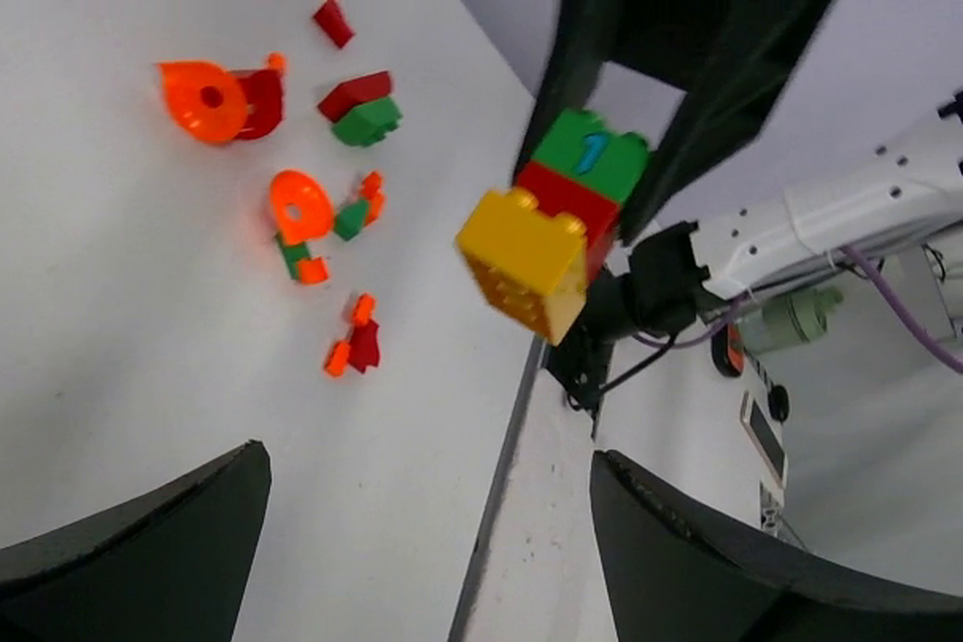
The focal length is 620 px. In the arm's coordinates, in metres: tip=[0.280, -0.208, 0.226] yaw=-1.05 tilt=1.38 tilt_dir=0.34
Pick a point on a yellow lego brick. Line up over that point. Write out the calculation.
Yellow lego brick: pixel (523, 255)
Going straight down, the gripper lands at: (126, 556)
Error right in the picture ~ 0.015 m
Error up in the picture ~ 0.056 m
Picture right, in the arm's axes = (cos(yaw), sin(yaw)) = (cos(-1.05), sin(-1.05)) = (0.498, -0.867)
Picture up, in the arm's axes = (-sin(yaw), cos(yaw)) = (0.867, 0.498)
Move = error right * picture right + error up * picture up = 0.015 * (0.498, -0.867) + 0.056 * (0.867, 0.498) = (0.056, 0.015) m
Goal = tip + move = (0.280, -0.208) + (0.056, 0.015) = (0.336, -0.193) m
Length of the move = sqrt(0.056**2 + 0.015**2) = 0.058 m
Lined up already (within 0.02 m)? 0.058 >= 0.02, so no
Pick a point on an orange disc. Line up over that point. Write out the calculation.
Orange disc: pixel (205, 99)
Going straight down, the gripper lands at: (126, 556)
Error right in the picture ~ -0.021 m (as if seen from straight overhead; perspective puts the point's pixel right of the landing spot)
Error up in the picture ~ 0.269 m
Picture right, in the arm's axes = (cos(yaw), sin(yaw)) = (cos(-1.05), sin(-1.05)) = (0.498, -0.867)
Picture up, in the arm's axes = (-sin(yaw), cos(yaw)) = (0.867, 0.498)
Move = error right * picture right + error up * picture up = -0.021 * (0.498, -0.867) + 0.269 * (0.867, 0.498) = (0.223, 0.152) m
Goal = tip + move = (0.280, -0.208) + (0.223, 0.152) = (0.503, -0.056) m
Length of the move = sqrt(0.223**2 + 0.152**2) = 0.270 m
Lined up already (within 0.02 m)? 0.270 >= 0.02, so no
